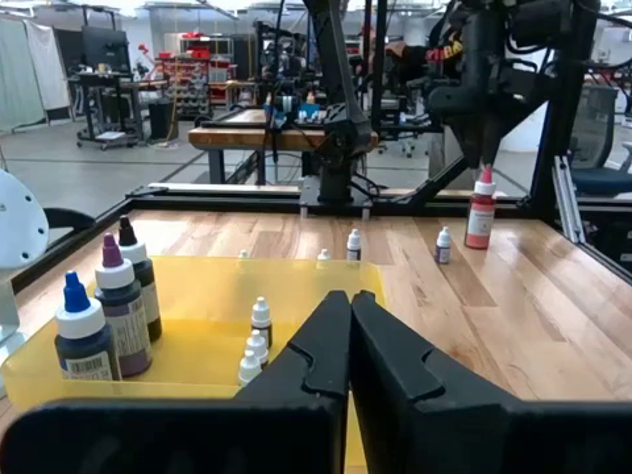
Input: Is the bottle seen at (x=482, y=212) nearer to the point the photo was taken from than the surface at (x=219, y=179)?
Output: yep
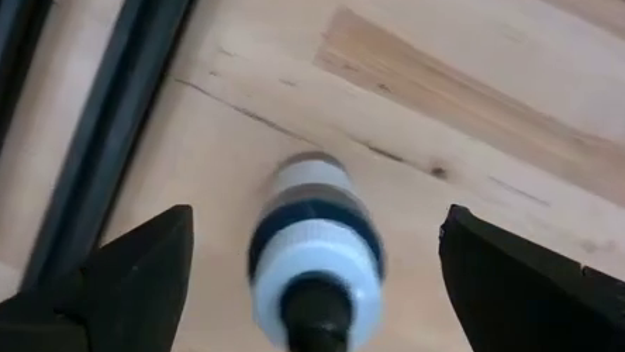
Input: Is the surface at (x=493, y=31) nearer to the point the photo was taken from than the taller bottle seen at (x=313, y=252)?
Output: nope
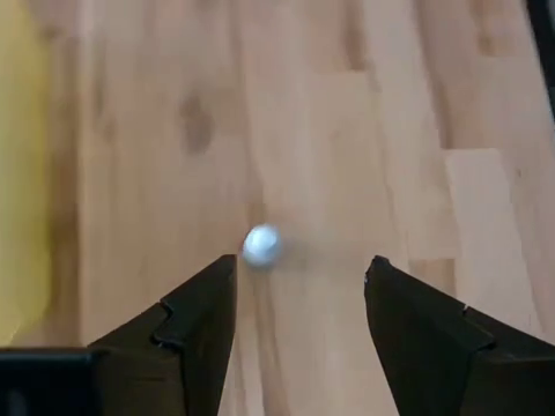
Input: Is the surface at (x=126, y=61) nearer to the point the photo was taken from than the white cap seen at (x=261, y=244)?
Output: nope
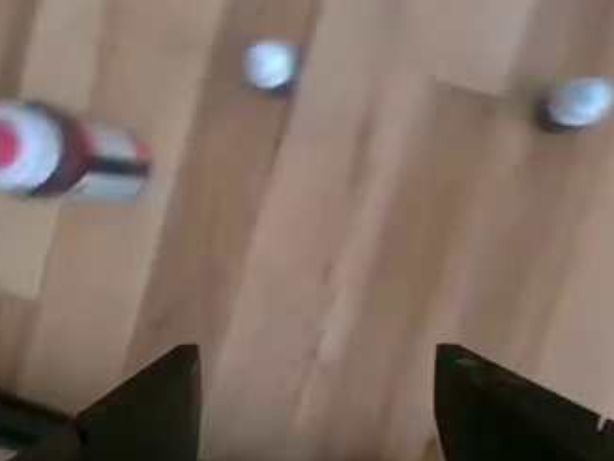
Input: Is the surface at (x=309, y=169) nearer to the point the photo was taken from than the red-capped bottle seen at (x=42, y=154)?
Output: nope
